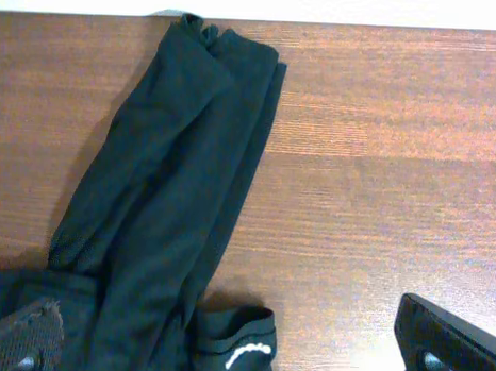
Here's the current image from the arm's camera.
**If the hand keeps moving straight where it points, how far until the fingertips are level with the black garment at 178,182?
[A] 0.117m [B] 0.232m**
B

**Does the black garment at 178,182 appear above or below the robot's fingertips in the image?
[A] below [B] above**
B

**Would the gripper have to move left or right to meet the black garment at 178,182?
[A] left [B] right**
A

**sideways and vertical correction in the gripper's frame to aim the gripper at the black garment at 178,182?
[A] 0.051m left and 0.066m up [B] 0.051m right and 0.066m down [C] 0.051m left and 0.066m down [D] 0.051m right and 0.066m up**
C

